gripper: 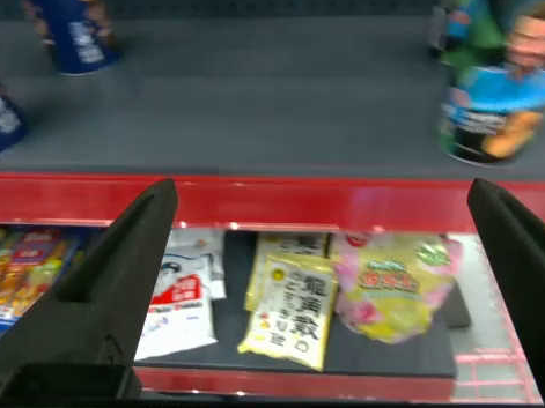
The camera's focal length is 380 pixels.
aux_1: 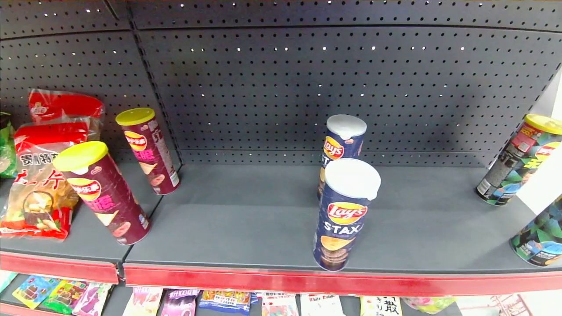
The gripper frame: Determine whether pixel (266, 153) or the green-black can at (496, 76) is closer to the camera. green-black can at (496, 76)
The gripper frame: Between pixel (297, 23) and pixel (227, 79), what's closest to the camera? pixel (227, 79)
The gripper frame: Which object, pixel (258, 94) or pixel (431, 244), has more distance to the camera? pixel (431, 244)
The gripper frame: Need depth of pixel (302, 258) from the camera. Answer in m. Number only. 0.689
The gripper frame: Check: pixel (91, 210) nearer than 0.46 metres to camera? Yes
